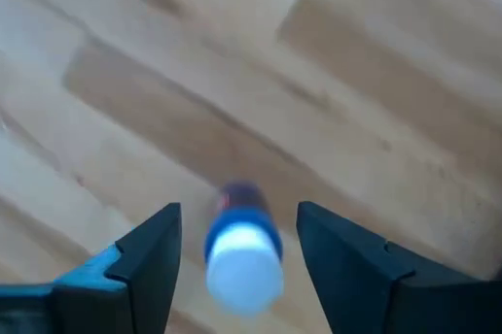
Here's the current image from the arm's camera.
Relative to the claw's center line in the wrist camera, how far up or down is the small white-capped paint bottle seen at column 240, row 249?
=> Estimate: 12 millimetres down.
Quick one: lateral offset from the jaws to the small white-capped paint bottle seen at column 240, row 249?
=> For the small white-capped paint bottle seen at column 240, row 249: 2 millimetres to the left.
